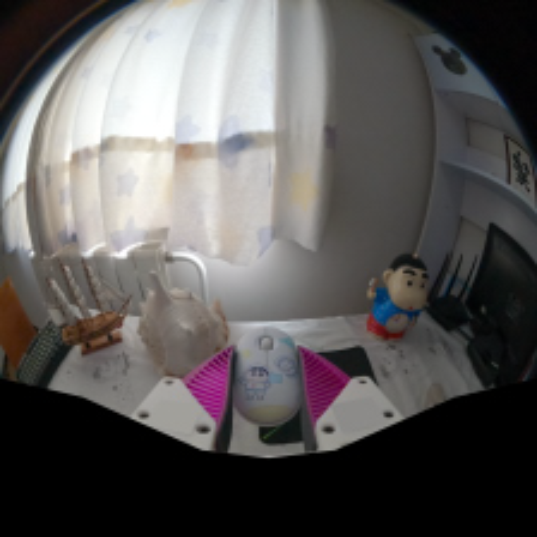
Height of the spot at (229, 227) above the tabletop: 19.9cm
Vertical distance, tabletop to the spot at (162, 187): 28.6cm
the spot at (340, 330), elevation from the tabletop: 0.0cm
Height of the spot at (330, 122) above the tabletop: 49.5cm
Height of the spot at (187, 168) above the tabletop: 34.4cm
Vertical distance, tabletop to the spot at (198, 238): 15.5cm
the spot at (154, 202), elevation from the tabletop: 24.1cm
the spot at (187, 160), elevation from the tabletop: 36.5cm
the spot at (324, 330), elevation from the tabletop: 0.0cm
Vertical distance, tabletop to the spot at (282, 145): 41.5cm
